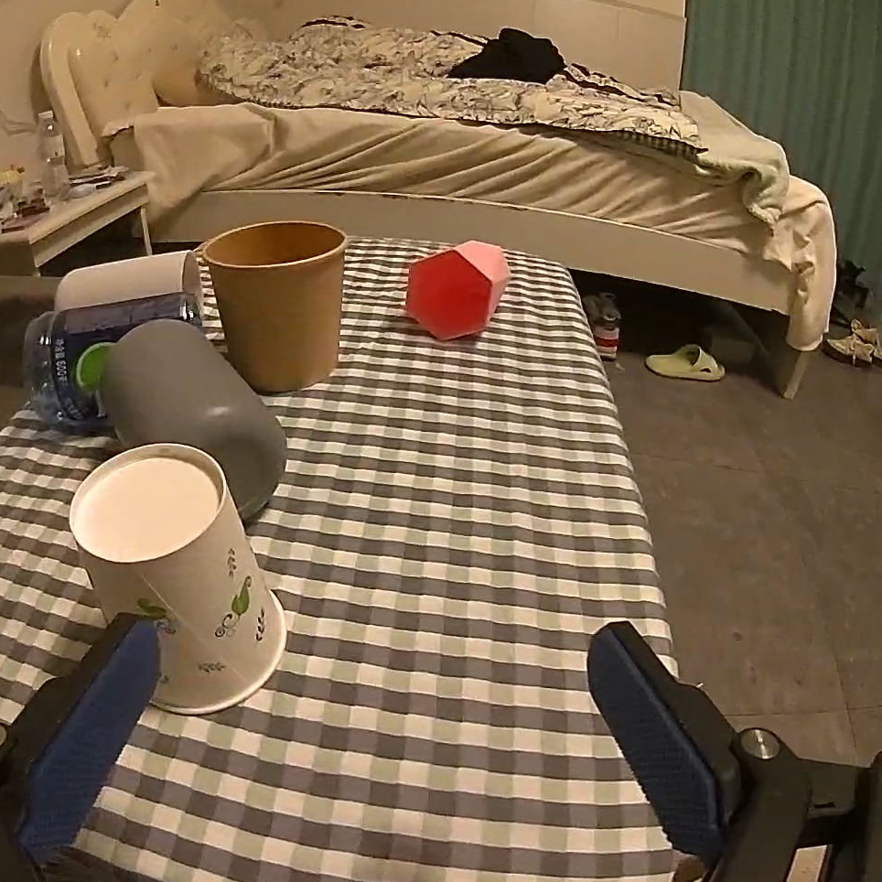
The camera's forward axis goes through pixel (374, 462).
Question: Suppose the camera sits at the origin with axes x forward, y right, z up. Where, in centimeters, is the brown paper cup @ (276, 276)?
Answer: 29.4, -5.5, 10.3

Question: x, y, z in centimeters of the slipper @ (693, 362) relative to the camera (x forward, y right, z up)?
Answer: 136.1, 87.3, 27.9

